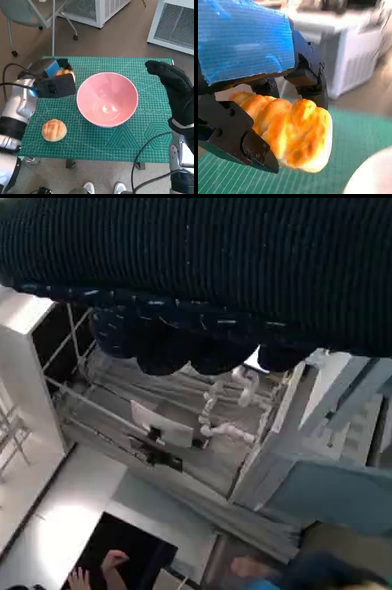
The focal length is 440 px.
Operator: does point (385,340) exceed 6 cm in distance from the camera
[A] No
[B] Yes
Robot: [B] Yes
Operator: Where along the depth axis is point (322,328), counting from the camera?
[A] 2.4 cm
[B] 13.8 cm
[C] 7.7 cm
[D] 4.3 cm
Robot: [C] 7.7 cm
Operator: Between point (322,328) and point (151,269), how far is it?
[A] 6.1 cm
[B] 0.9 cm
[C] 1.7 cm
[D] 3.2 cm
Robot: [D] 3.2 cm
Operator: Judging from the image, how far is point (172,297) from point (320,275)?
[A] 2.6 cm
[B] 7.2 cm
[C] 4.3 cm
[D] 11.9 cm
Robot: [A] 2.6 cm
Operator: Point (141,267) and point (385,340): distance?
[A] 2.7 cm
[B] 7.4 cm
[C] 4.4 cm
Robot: [C] 4.4 cm
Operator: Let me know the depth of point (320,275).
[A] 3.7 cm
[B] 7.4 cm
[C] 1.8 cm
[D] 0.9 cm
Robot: [B] 7.4 cm
